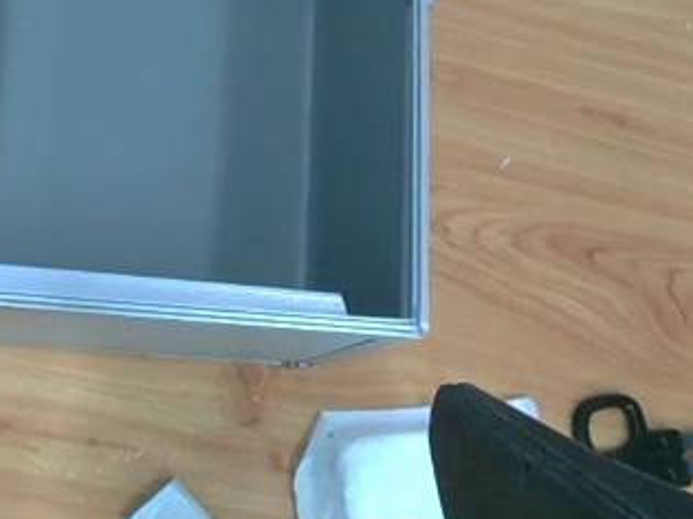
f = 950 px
- I need the depth offset of point [366, 328] relative to point [687, 511], please.
A: 18.9 centimeters
B: 5.3 centimeters
C: 10.0 centimeters
- A
- Is the gap between the camera and point [100, 108] smaller than 80 centimeters?
A: Yes
B: No
- A
- Depth estimate for point [361, 506], please.
A: 112.9 centimeters
B: 38.5 centimeters
C: 65.9 centimeters
- B
- Tell me the depth offset from point [663, 511] to point [95, 80].
A: 15.7 centimeters
B: 29.5 centimeters
C: 8.3 centimeters
- B
- distance camera point [111, 447]
A: 93.2 centimeters
B: 37.1 centimeters
C: 147.6 centimeters
D: 58.8 centimeters
- B
- Between point [687, 511] and point [111, 447], how far is it?
A: 65.4 centimeters
B: 30.4 centimeters
- B
- How far is point [366, 328] located from point [361, 506]?
A: 12.3 centimeters
B: 18.7 centimeters
- A
- What distance separates point [663, 511] from point [100, 108]?
A: 33.5 centimeters
B: 119.8 centimeters
C: 63.4 centimeters
D: 17.7 centimeters
- A
